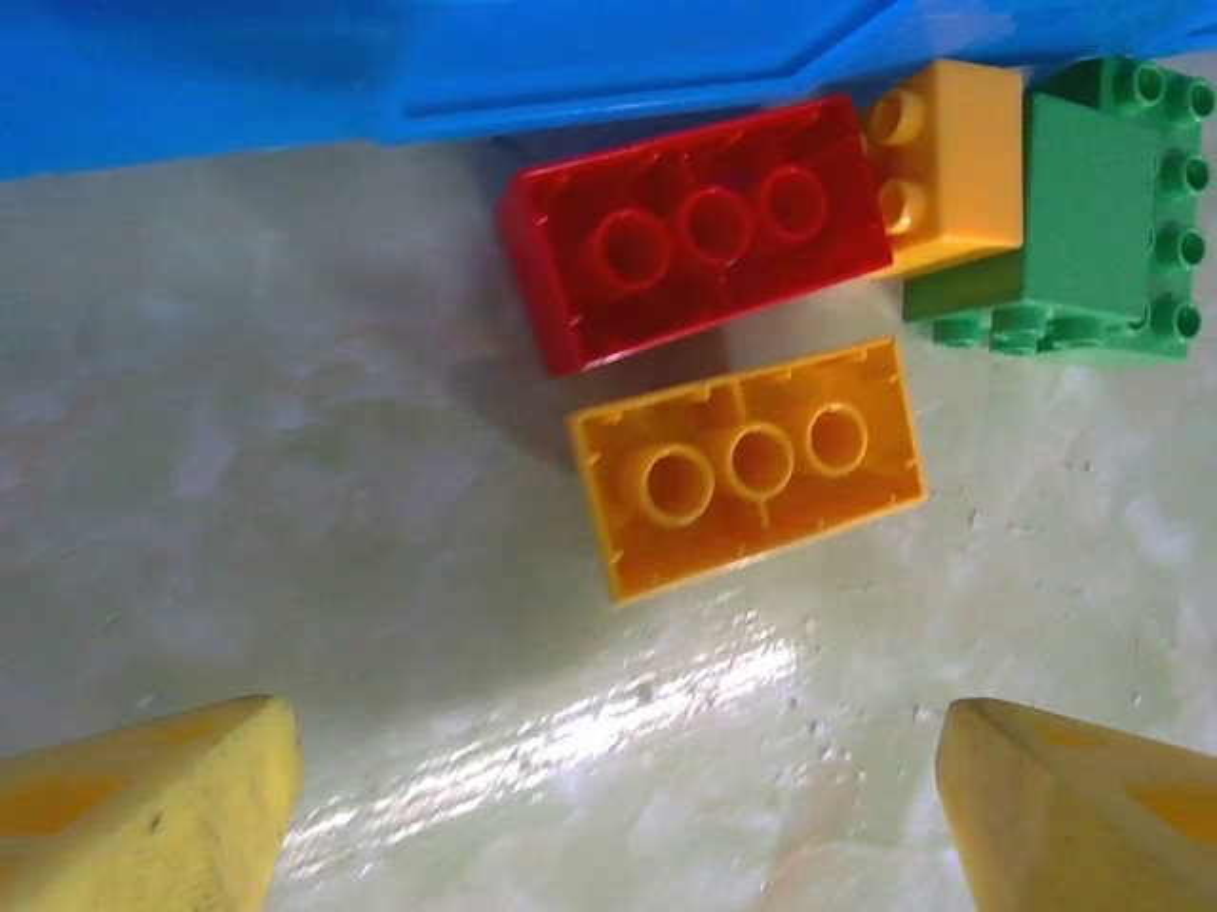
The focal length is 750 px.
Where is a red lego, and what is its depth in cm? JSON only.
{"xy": [649, 242], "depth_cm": 12.3}
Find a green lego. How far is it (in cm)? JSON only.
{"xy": [1067, 293], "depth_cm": 13.9}
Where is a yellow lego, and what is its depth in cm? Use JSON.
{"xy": [715, 474], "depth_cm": 12.8}
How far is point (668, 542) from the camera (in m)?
0.12
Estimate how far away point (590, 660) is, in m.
0.14
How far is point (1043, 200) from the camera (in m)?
0.14
